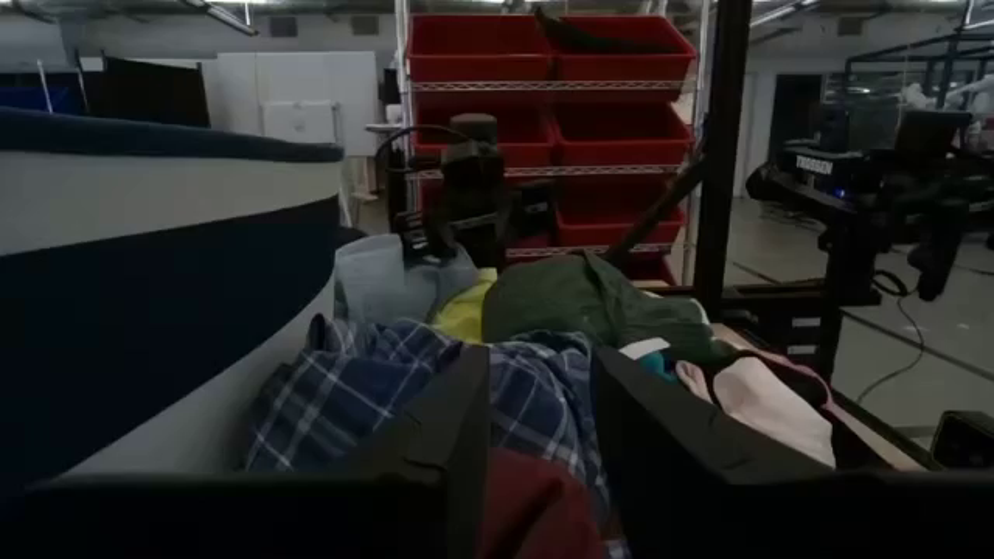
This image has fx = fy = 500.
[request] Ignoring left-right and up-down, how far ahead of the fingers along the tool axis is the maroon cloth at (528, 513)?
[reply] 4.8 cm
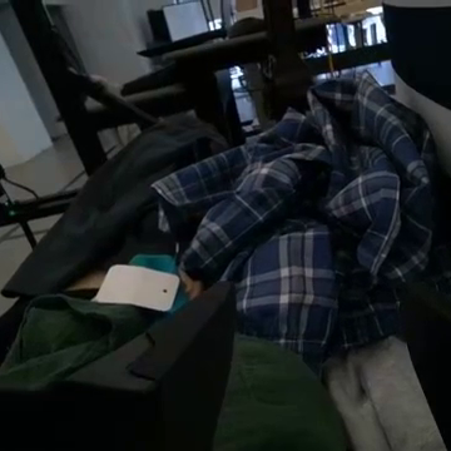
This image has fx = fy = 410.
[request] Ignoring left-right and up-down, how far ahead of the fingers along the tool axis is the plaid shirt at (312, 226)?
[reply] 17.7 cm
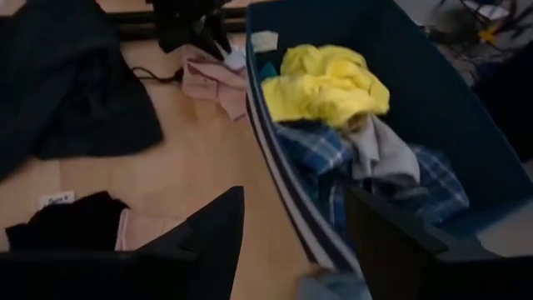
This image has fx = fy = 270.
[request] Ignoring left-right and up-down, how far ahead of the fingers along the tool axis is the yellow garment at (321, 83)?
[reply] 35.1 cm
